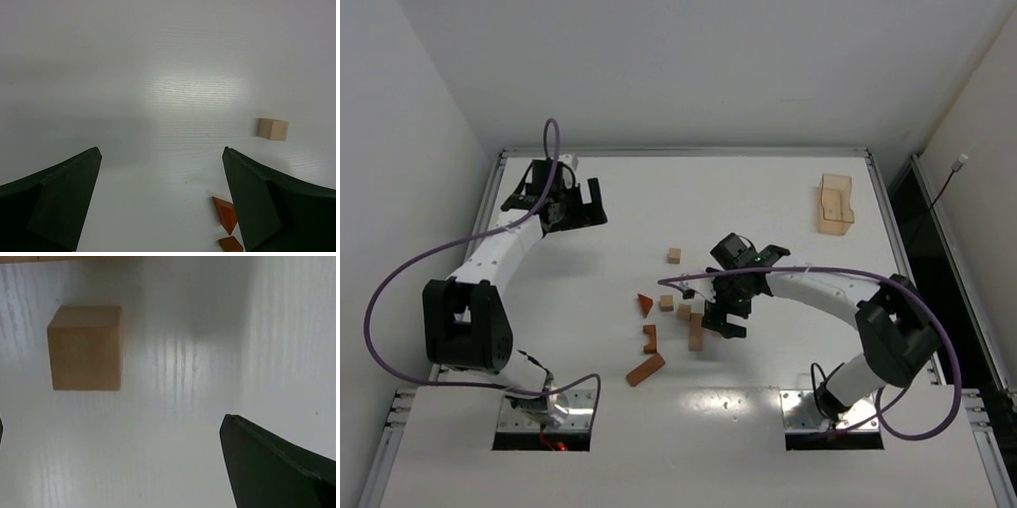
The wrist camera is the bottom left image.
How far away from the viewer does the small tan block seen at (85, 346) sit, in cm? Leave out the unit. 15.7
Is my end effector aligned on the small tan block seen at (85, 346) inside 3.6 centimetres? yes
